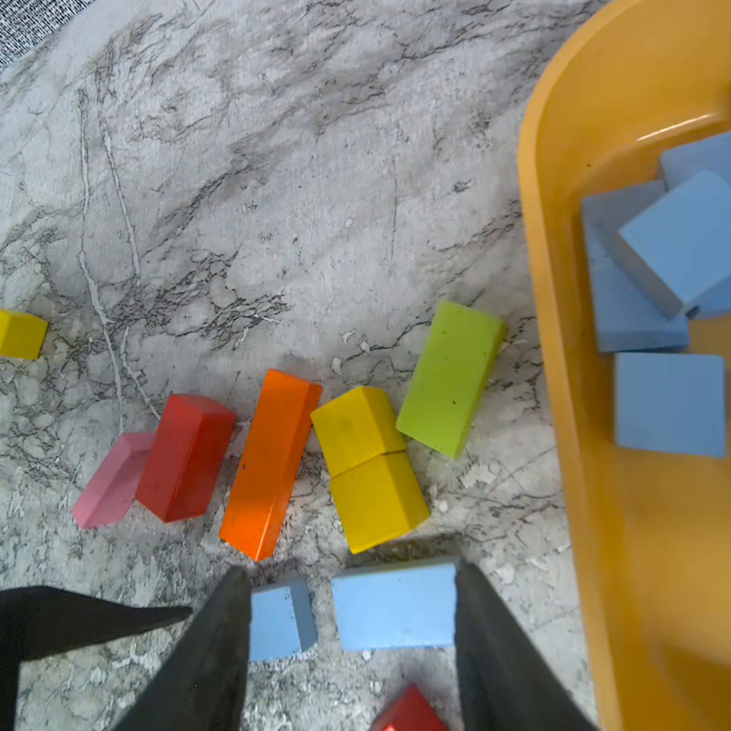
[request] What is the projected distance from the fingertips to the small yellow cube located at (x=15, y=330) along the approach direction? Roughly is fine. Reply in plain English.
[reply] Around 26 centimetres forward.
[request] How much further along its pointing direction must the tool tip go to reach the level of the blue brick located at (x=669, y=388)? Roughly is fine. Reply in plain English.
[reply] Around 6 centimetres forward.
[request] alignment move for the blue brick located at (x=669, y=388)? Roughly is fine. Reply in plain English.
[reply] 10 centimetres to the right and 1 centimetre up in the tool frame.
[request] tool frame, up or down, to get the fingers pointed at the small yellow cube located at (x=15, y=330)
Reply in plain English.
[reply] For pointing at the small yellow cube located at (x=15, y=330), the required vertical shift in the gripper's own frame is down.
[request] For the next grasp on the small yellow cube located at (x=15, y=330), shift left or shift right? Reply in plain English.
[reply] From what I can see, left.
